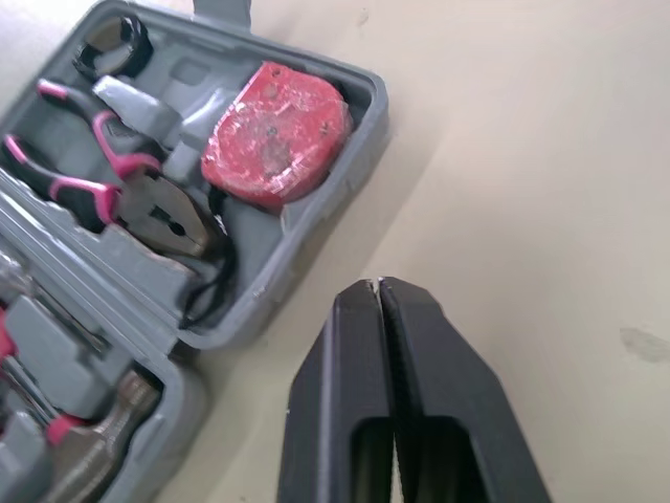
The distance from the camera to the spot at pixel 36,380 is 163 mm.
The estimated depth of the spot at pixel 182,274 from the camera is 155 mm.
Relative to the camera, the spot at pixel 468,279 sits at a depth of 140 mm.
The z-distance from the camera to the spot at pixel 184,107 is 196 mm.
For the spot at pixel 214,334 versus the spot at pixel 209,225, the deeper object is the spot at pixel 209,225.
